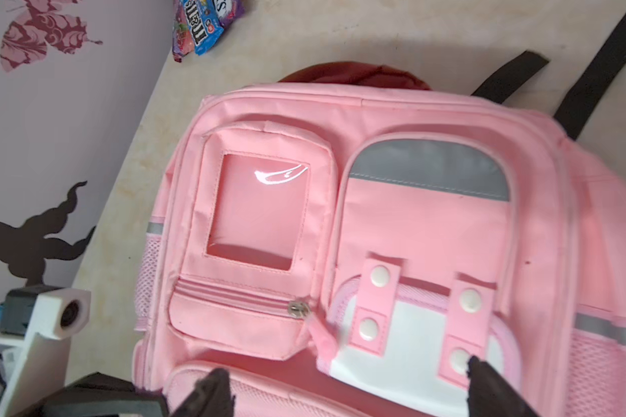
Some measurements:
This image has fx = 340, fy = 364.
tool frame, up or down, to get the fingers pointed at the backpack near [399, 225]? down
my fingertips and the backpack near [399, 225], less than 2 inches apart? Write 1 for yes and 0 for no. 0
